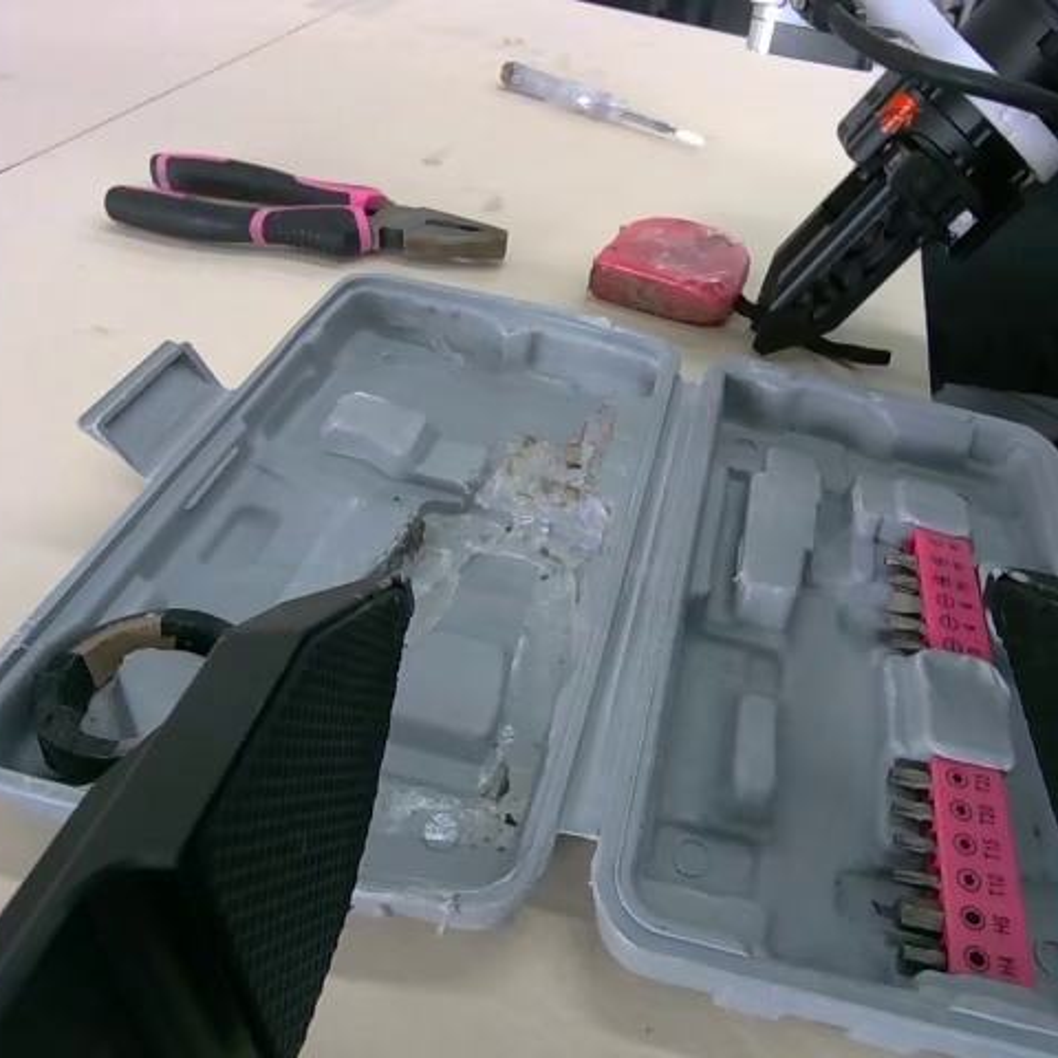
From where this photo was taken, how far away is the pliers? No need to be exact. Answer: Somewhere near 348 mm.
What is the length of the pink bit strip @ (981, 898) at its widest or tallest, whichever is longer? No need to be exact. Answer: Roughly 44 mm at its longest.
